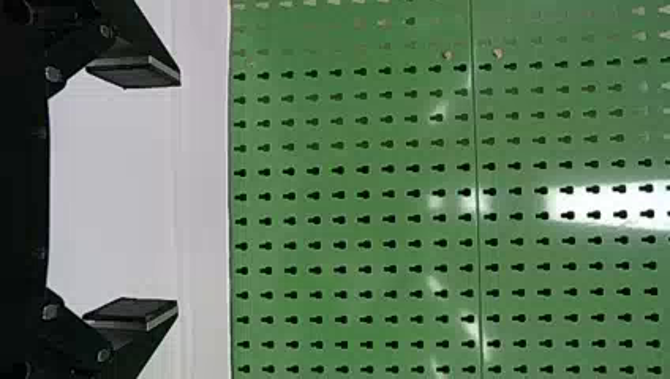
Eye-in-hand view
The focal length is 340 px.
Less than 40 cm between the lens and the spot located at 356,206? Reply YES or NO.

NO

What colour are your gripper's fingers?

My gripper's fingers are black.

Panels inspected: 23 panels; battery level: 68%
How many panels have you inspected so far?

I have inspected 23 panels so far.

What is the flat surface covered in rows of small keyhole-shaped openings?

A perforated metal panel.

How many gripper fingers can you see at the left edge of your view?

I can see two gripper fingers.

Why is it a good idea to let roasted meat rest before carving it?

Resting lets the juices settle back into the meat, so it stays moist when it is carved.

